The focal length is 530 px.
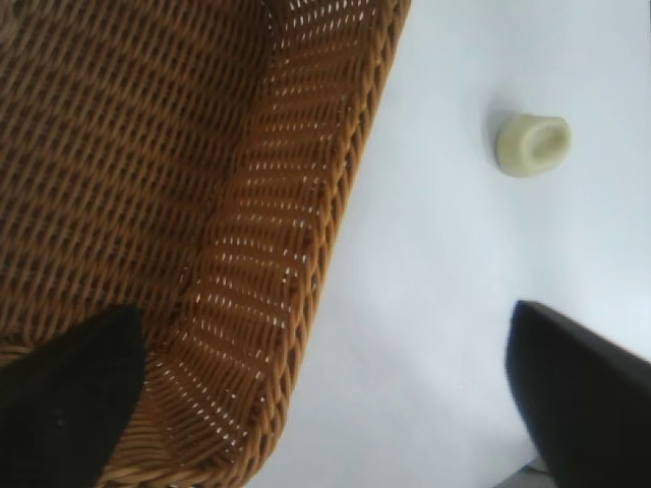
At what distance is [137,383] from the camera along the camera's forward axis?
0.12 metres

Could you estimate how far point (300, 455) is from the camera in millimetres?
358

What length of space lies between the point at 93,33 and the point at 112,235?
0.10m

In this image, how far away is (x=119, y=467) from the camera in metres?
0.20

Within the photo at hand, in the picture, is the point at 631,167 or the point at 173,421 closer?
the point at 173,421

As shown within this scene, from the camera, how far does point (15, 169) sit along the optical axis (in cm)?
24.6

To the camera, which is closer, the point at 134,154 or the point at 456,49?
the point at 134,154

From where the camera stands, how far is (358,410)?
38.7 cm

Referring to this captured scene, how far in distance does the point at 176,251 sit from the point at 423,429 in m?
0.26

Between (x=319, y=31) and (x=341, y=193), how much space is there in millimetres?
104

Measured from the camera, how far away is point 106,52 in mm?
265

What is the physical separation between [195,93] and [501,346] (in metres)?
0.35

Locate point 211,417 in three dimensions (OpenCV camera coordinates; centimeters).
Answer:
(-5.5, 8.6, 24.2)

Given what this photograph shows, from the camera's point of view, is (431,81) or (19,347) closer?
(19,347)

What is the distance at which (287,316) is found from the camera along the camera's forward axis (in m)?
0.24

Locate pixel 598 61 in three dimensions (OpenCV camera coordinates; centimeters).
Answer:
(27.5, -17.5, 54.7)

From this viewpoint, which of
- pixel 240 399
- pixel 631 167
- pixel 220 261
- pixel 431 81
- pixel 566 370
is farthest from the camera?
pixel 631 167

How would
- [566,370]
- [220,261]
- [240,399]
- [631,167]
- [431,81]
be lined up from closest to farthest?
[566,370] < [240,399] < [220,261] < [431,81] < [631,167]

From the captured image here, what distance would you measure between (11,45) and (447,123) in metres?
0.30

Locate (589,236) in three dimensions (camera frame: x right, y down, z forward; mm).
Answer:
(273, 6, 560)

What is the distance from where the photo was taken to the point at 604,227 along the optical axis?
57.6 centimetres

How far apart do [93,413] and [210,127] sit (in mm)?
222

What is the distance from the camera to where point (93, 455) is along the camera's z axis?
0.10m
